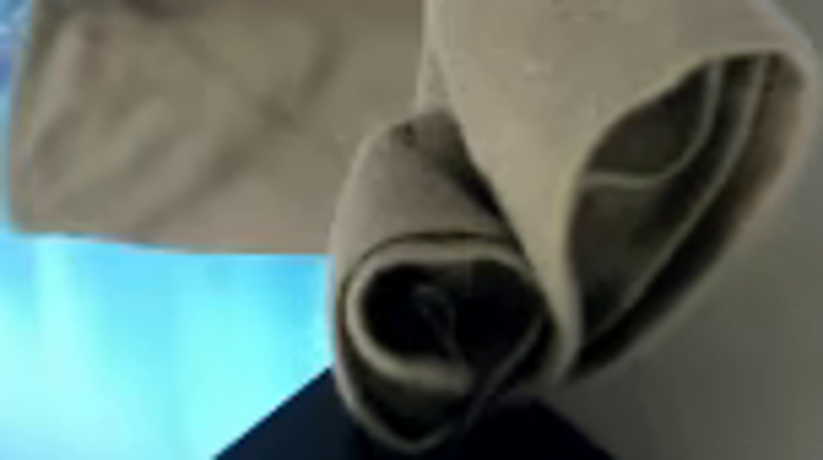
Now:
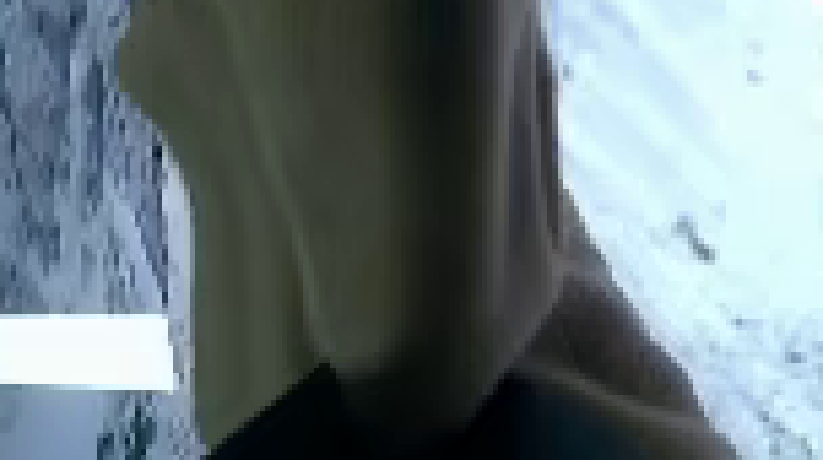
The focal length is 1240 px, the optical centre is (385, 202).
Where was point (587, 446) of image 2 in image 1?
on the gripper
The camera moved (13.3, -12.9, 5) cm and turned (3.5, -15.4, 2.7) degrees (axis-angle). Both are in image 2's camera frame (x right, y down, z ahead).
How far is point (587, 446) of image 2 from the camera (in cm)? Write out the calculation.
Match in image 1: it moves with the camera, so can't triangulate
Depth ≈ 12.8 cm
